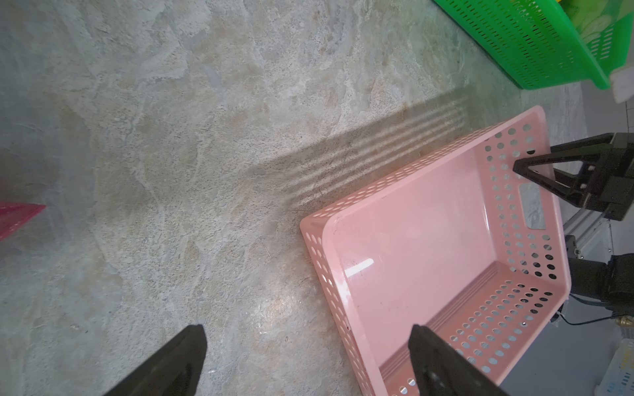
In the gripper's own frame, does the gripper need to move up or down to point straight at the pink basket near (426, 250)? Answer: Move the gripper down.
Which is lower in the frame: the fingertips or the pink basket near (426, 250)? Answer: The fingertips are lower in the frame.
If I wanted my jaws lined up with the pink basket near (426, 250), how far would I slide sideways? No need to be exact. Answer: 16 centimeters to the right, approximately.
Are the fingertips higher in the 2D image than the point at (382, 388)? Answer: Yes.
